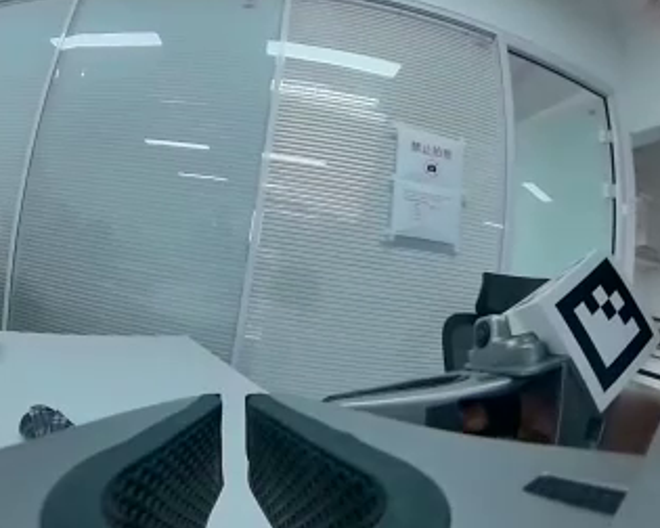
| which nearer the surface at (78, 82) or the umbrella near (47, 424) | the umbrella near (47, 424) |
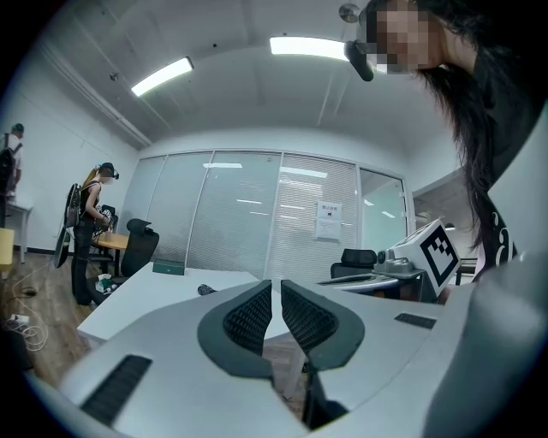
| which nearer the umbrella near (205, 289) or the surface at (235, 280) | the umbrella near (205, 289) |
